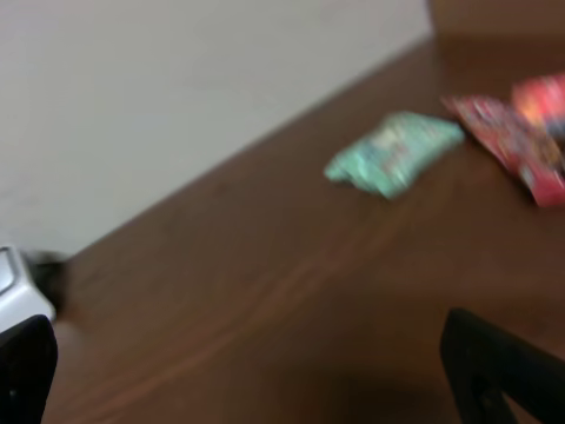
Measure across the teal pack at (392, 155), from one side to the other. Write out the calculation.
Actual span ≈ 12.2 cm
Edges: (354, 184), (441, 120)
Apparent span = √((441 - 354)² + (184 - 120)²) = 108 px
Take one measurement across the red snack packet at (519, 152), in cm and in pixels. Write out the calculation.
Actual span ≈ 4.3 cm
Edges: (504, 167), (542, 132)
Apparent span = √((542 - 504)² + (167 - 132)²) = 52 px
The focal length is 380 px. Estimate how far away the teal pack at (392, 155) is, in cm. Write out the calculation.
Distance = focal length · actual span / apparent span = 380 · 12.2 / 108 = 42.9 cm
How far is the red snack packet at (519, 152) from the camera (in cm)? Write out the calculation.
Distance = focal length · actual span / apparent span = 380 · 4.3 / 52 = 31.4 cm
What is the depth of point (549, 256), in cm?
26.8
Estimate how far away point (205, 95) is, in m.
0.582
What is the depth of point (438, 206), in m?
0.350
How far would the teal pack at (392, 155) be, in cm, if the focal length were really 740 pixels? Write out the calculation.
Distance = focal length · actual span / apparent span = 740 · 12.2 / 108 = 83.6 cm
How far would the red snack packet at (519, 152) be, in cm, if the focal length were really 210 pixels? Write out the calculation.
Distance = focal length · actual span / apparent span = 210 · 4.3 / 52 = 17.4 cm
